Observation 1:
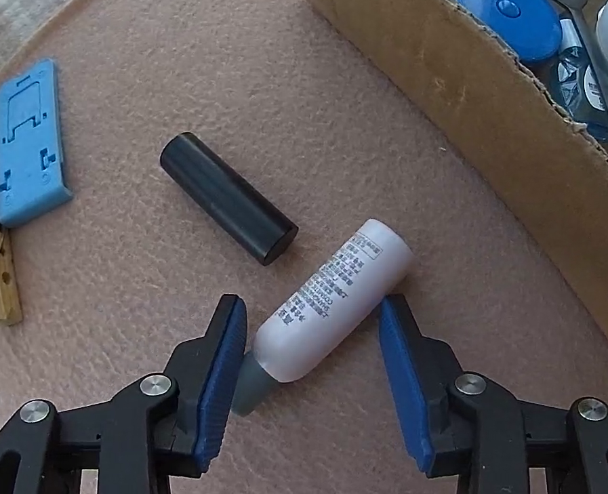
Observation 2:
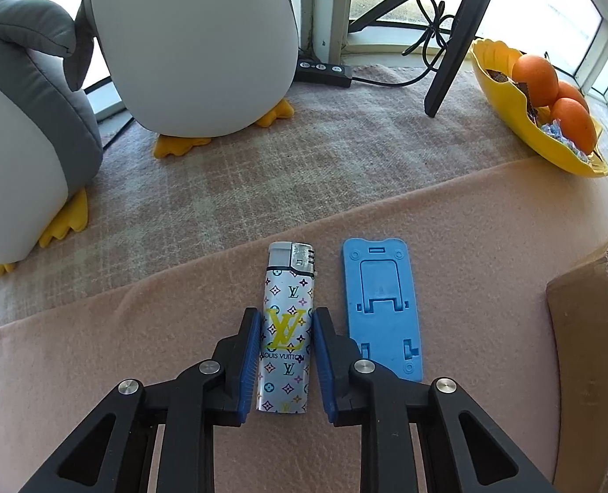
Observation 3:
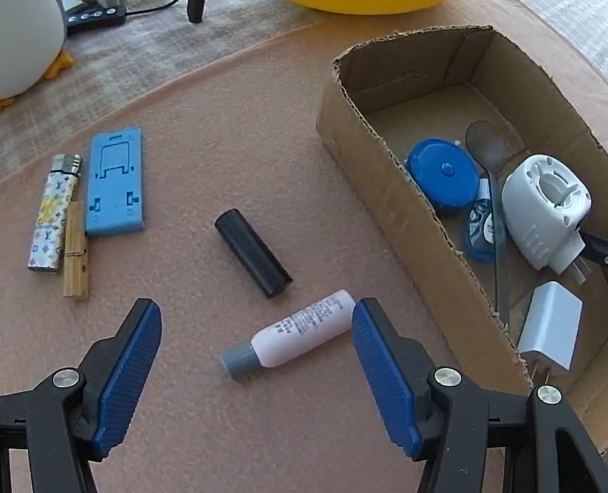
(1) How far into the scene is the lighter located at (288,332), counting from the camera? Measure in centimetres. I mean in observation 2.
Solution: 11.3 centimeters
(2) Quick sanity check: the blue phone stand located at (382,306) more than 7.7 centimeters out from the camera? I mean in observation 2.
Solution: Yes
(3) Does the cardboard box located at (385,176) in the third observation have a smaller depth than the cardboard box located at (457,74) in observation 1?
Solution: No
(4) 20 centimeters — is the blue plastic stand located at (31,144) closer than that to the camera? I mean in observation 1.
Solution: Yes
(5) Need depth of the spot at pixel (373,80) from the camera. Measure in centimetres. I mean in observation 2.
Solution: 21.1 centimeters
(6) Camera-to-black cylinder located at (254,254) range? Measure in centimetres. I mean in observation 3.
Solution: 19.3 centimeters
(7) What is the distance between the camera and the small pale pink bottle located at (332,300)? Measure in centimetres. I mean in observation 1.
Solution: 11.6 centimeters
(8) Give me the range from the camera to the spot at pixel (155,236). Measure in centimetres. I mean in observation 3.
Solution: 20.3 centimeters
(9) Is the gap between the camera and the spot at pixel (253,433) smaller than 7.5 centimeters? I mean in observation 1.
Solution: No
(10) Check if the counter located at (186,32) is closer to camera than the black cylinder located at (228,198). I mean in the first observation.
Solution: No
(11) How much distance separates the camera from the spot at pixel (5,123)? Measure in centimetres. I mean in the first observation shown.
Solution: 15.0 centimeters
